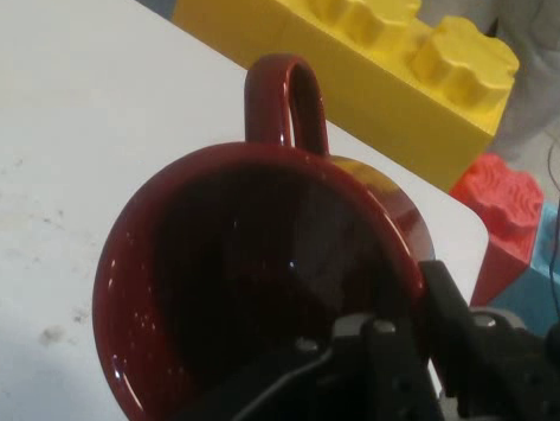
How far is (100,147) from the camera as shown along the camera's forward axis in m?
0.538

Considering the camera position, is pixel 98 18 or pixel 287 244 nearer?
pixel 287 244

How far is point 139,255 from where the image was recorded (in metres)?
0.206

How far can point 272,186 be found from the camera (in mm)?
230

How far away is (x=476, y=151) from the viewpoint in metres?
0.928

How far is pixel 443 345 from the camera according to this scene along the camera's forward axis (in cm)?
15.4

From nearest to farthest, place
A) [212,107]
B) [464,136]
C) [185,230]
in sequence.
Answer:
1. [185,230]
2. [212,107]
3. [464,136]

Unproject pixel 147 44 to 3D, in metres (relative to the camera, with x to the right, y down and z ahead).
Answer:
(-0.117, -0.146, 0.627)

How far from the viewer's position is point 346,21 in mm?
905

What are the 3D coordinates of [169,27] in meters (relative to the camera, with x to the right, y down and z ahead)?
(-0.101, -0.168, 0.652)

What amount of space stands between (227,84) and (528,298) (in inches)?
26.27

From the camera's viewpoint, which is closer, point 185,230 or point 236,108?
point 185,230

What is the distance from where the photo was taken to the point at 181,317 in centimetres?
22.4

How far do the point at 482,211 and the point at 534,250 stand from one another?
0.356ft

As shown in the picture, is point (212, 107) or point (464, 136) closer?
point (212, 107)

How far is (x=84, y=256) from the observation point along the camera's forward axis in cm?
47.7

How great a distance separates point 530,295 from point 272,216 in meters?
0.940

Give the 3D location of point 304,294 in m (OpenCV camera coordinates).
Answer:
(0.008, 0.028, 0.237)

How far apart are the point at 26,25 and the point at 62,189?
170mm

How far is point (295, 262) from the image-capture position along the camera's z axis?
0.237 meters

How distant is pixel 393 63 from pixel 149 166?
0.474 meters

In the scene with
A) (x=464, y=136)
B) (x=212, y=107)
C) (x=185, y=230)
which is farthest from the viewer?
(x=464, y=136)

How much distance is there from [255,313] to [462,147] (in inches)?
29.22
